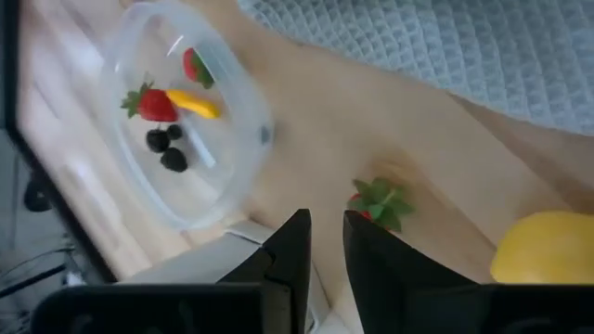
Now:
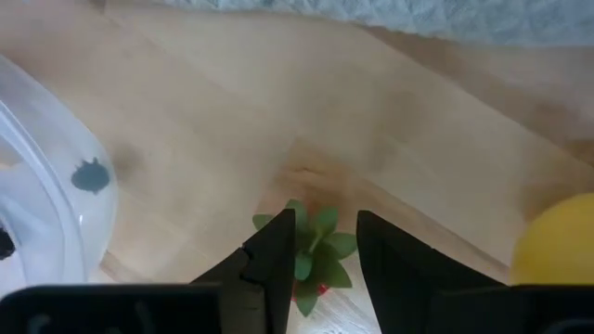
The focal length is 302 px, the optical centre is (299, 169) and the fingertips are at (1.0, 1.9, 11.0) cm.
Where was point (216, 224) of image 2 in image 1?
[324, 185]
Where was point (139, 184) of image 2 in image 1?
[285, 147]
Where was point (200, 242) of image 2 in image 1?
[309, 194]
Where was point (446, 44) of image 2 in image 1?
[491, 113]
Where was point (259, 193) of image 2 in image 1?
[356, 171]
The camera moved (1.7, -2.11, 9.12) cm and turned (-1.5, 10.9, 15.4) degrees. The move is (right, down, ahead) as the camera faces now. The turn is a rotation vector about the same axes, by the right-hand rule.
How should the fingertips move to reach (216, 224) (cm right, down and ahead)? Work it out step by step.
Same point in image 1: (324, 185)
Lens distortion: small
With the camera's turn undone = (324, 185) rotated by (1.5, -10.9, -15.4) degrees = (269, 178)
Disparity in x = 269 − 216 = 53 px
Pixels from centre = 269 − 299 = -30 px
Depth = (focal length × move right − pixels from centre × move ahead) ÷ disparity = (302 × 1.7 − (-30) × 9.12) ÷ 53 = (513.4 − (-273.6)) ÷ 53 = 787 ÷ 53 = 14.8 cm
Right of the camera = (x − centre x) × depth ÷ focal length = (216 − 299) × 14.8 ÷ 302 = -4.1 cm
Down from the camera = (y − centre y) × depth ÷ focal length = (224 − 169) × 14.8 ÷ 302 = 2.7 cm
Offset = (right, down, depth) − fingertips = (-4.1, 2.7, 14.8) − (1.0, 1.9, 11.0) = (-5.1, 0.8, 3.8) cm
Between the fingers? no
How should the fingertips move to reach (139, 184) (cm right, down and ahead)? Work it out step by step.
Same point in image 1: (285, 147)
Lens distortion: small
With the camera's turn undone = (285, 147) rotated by (1.5, -10.9, -15.4) degrees = (220, 151)
Disparity in x = 220 − 139 = 81 px
Pixels from centre = 220 − 299 = -79 px
Depth = (focal length × move right − pixels from centre × move ahead) ÷ disparity = (302 × 1.7 − (-79) × 9.12) ÷ 81 = (513.4 − (-720.48)) ÷ 81 = 1233.88 ÷ 81 = 15.2 cm
Right of the camera = (x − centre x) × depth ÷ focal length = (139 − 299) × 15.2 ÷ 302 = -8.1 cm
Down from the camera = (y − centre y) × depth ÷ focal length = (184 − 169) × 15.2 ÷ 302 = 0.8 cm
Offset = (right, down, depth) − fingertips = (-8.1, 0.8, 15.2) − (1.0, 1.9, 11.0) = (-9.1, -1.1, 4.2) cm
Between the fingers? no
